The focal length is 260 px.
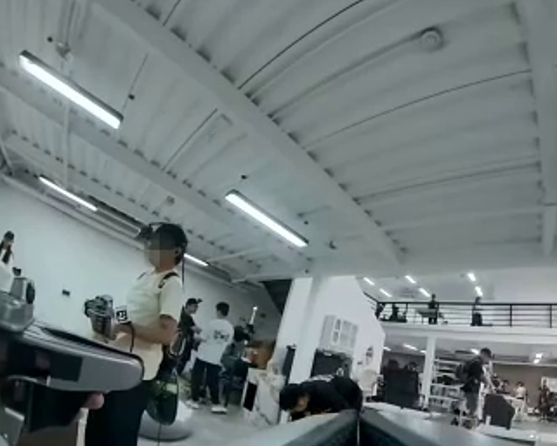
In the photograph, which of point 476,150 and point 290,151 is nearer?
point 476,150

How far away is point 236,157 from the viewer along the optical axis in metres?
2.899

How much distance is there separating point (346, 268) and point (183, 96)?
3217mm

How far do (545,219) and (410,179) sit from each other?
137.7cm

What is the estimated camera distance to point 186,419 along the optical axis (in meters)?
2.417

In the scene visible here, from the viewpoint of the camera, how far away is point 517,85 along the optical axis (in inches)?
45.18

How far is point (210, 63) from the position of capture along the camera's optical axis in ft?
6.480

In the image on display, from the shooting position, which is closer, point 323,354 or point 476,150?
point 476,150

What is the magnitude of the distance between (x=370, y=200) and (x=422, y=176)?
2.274 ft

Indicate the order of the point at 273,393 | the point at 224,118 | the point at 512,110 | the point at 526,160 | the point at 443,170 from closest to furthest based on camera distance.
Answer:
the point at 512,110 → the point at 526,160 → the point at 443,170 → the point at 224,118 → the point at 273,393

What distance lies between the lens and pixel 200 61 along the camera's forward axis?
1927 millimetres

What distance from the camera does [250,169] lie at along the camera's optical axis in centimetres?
301.1

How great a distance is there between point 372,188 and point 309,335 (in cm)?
271.2

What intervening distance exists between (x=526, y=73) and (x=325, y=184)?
1901 mm

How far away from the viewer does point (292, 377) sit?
3694mm

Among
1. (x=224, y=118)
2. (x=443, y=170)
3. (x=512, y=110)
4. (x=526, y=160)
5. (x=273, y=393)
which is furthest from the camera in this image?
(x=273, y=393)

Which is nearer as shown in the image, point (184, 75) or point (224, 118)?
point (184, 75)

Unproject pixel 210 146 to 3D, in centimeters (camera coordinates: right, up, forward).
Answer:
(-71.7, 79.9, 287.7)

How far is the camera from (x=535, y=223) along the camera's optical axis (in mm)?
1903

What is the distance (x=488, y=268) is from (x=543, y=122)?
1.947 m

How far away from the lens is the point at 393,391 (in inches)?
111.36

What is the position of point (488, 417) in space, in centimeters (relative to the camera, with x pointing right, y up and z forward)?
(204.2, -193.6, 158.1)

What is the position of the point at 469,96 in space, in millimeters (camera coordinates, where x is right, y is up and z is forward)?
(1158, 909, 1392)
